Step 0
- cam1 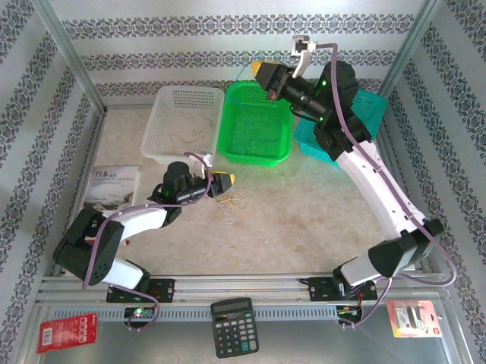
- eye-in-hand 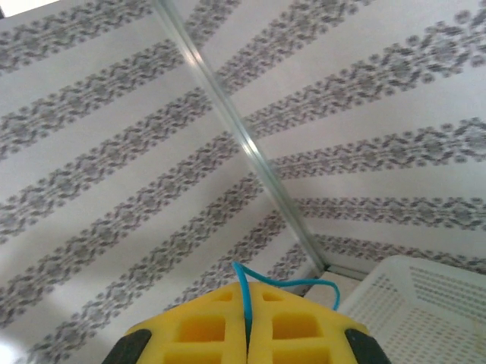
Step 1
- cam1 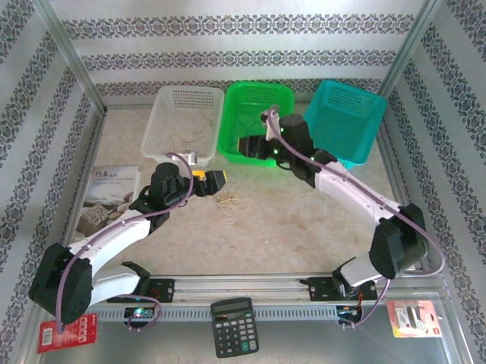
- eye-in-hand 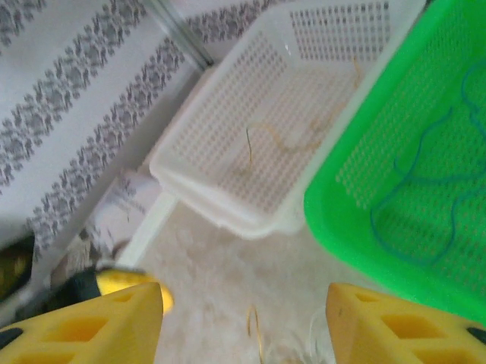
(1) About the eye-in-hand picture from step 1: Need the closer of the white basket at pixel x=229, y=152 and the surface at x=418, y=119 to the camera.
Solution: the surface at x=418, y=119
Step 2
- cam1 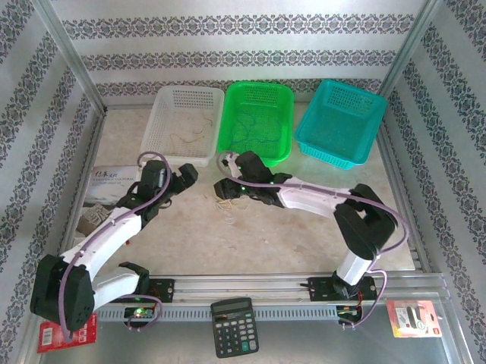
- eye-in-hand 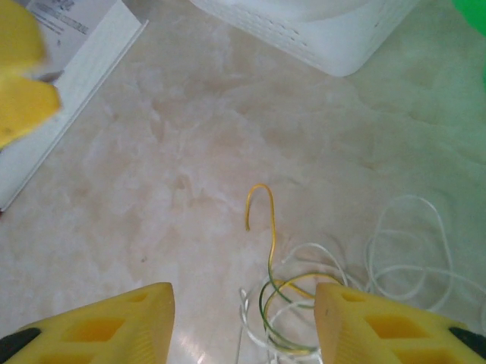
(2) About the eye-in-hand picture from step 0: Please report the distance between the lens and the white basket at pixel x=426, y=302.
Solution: approx. 603mm
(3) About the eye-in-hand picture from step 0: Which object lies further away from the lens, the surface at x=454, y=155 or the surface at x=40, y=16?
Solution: the surface at x=40, y=16
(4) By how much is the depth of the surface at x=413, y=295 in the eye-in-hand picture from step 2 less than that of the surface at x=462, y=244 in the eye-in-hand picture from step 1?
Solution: 112mm
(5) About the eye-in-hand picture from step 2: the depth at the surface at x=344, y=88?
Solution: approx. 219mm
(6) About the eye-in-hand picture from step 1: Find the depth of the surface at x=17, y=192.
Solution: approx. 576mm
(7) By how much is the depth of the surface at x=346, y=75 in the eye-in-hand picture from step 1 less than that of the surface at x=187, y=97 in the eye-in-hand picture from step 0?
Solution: 302mm
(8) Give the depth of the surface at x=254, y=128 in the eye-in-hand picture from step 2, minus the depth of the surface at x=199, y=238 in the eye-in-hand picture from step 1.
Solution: -224mm
